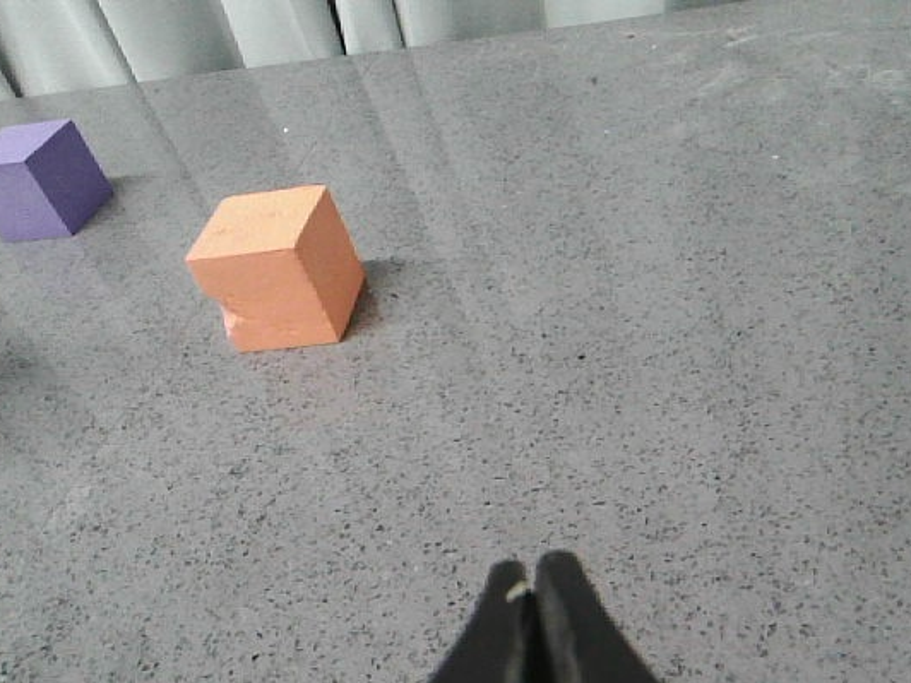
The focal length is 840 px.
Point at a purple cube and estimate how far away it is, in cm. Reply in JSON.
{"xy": [47, 184], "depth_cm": 58.0}
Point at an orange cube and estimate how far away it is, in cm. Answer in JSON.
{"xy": [274, 257], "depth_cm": 41.2}
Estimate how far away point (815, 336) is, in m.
0.380
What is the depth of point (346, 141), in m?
0.628
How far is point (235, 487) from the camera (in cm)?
38.4
